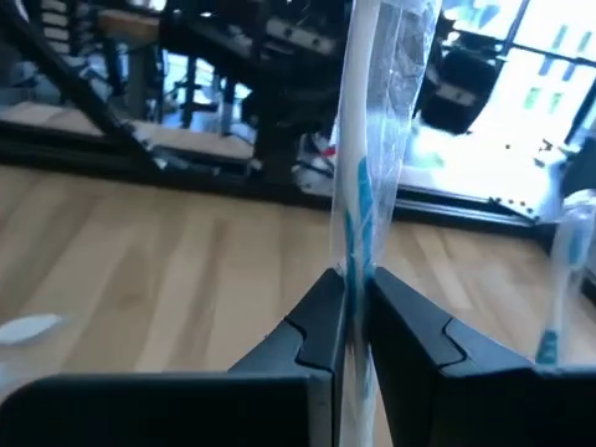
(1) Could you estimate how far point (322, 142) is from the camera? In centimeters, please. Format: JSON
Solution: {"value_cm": 46.6}
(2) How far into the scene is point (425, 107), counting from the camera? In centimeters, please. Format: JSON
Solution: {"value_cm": 31.0}
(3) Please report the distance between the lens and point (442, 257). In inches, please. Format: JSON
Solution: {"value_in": 17.6}
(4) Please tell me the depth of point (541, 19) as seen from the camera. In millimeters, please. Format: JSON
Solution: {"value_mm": 3528}
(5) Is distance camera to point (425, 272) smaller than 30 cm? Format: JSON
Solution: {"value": false}
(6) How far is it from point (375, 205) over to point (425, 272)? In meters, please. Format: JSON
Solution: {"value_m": 0.347}
